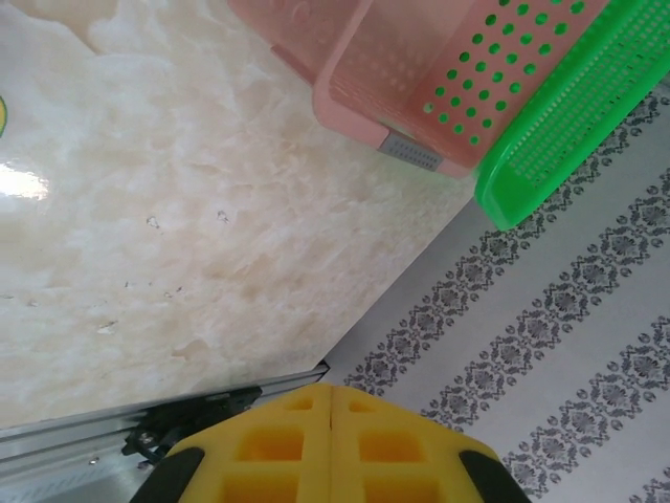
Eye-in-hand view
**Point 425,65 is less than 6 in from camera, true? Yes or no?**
No.

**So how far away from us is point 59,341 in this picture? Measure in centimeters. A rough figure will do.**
It's roughly 27 cm from the lens.

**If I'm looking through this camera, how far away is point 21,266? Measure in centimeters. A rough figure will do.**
That's 22 cm.

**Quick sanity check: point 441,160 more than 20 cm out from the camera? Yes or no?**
Yes.

